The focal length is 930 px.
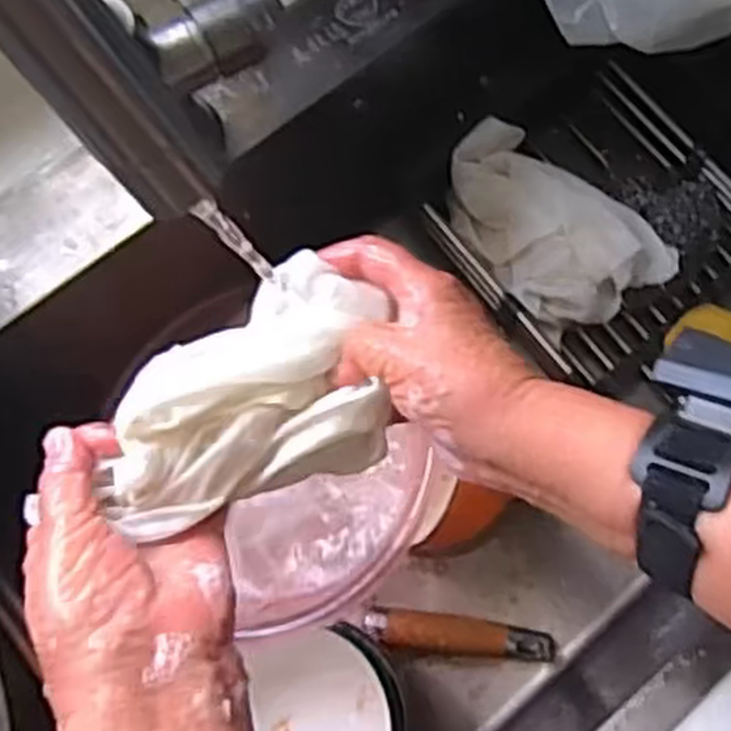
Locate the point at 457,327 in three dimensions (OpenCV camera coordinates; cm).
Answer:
(3.8, -1.6, 38.4)

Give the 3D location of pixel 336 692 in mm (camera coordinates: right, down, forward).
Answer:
(-13, 203, 643)

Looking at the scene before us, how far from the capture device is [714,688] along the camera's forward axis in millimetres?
452

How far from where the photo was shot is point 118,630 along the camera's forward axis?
36.4 cm

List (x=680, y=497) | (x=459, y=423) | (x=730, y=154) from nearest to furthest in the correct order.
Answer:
(x=680, y=497)
(x=459, y=423)
(x=730, y=154)

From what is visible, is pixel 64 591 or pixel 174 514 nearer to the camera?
pixel 64 591

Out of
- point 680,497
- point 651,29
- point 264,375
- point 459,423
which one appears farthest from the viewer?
point 651,29

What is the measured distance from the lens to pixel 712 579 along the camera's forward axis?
32.0 cm

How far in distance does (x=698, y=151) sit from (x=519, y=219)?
137mm

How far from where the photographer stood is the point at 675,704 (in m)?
0.45

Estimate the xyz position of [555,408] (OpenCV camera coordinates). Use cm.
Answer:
(7.3, 1.6, 35.5)

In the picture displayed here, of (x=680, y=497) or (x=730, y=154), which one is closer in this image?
(x=680, y=497)

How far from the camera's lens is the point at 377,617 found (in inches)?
25.32

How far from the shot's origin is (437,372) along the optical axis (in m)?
0.38

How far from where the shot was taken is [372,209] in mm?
671

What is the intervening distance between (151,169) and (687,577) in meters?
0.23

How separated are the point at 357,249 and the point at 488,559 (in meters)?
0.32

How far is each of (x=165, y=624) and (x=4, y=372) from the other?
1.013ft

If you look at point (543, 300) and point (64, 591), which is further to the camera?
point (543, 300)

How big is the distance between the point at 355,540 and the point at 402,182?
0.802 feet

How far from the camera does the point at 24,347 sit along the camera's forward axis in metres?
0.64

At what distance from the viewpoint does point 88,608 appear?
0.37 meters

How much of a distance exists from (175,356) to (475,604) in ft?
1.11
